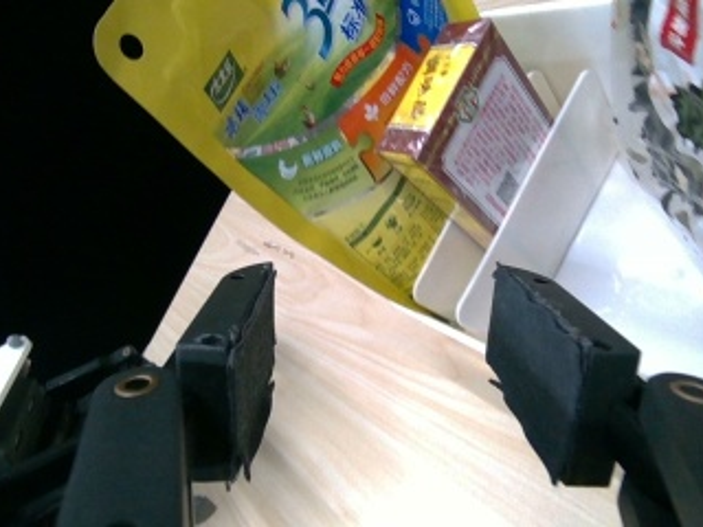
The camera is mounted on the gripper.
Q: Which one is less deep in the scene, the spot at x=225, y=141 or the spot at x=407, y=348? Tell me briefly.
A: Should be the spot at x=225, y=141.
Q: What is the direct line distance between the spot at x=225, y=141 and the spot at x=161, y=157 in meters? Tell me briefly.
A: Around 0.938 m, point to point.
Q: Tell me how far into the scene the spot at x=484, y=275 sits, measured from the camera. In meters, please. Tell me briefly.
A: Depth: 0.211 m.
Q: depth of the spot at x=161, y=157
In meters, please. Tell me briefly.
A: Maybe 0.994 m.
